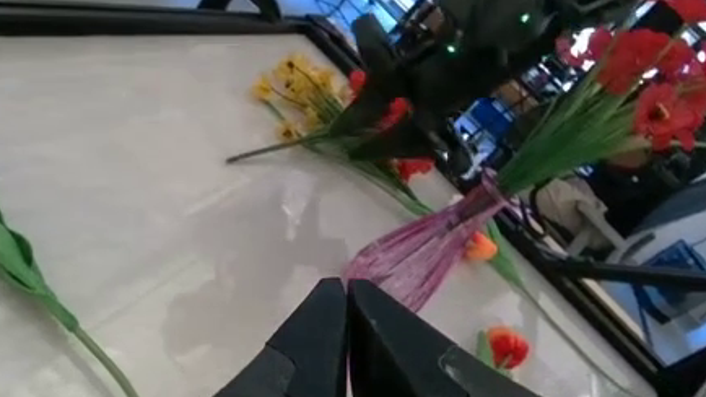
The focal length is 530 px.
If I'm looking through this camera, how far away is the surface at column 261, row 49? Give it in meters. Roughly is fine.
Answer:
Its depth is about 0.64 m.
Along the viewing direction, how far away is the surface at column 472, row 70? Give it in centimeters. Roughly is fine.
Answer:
The camera is 42 cm from the surface at column 472, row 70.
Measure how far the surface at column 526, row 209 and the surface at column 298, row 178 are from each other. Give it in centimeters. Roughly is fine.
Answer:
It comes to 47 cm.
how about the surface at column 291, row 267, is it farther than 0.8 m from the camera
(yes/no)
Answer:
No
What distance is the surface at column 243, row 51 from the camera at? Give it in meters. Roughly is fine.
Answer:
0.61 m.
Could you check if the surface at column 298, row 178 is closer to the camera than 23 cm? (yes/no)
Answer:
No
